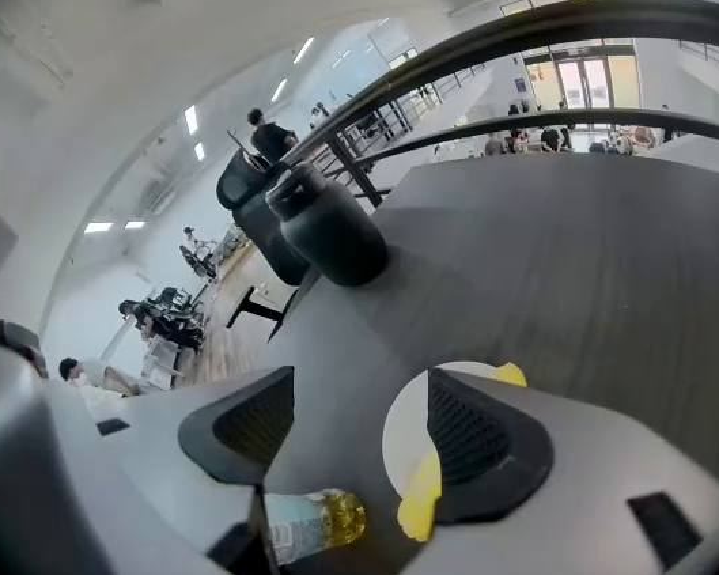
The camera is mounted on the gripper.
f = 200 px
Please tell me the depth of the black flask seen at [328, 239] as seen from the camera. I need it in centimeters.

29.1 cm

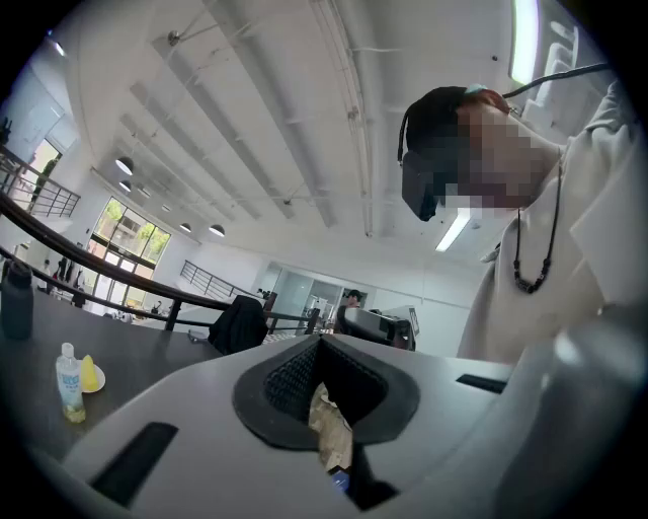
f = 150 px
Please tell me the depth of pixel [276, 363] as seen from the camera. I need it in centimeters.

6.7 cm

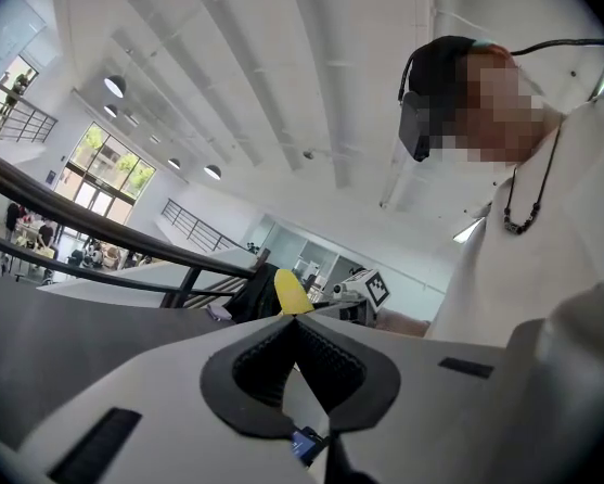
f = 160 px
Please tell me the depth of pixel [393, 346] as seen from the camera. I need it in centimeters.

6.5 cm

